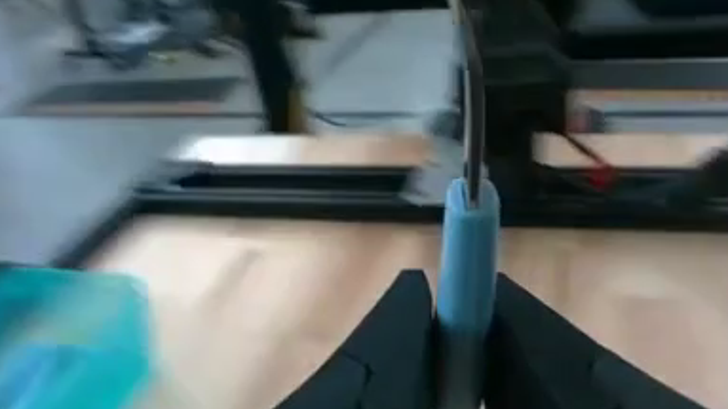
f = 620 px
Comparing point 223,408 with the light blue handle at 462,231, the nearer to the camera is the light blue handle at 462,231.
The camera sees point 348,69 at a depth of 353.3 cm.
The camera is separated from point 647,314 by 40.2 cm.
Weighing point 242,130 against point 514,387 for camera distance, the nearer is point 514,387.
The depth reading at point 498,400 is 8.9 cm.
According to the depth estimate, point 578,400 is 6.3 cm from the camera.
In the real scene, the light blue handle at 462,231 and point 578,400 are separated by 3.0 cm, point to point.
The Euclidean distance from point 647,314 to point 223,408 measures 28.2 cm.
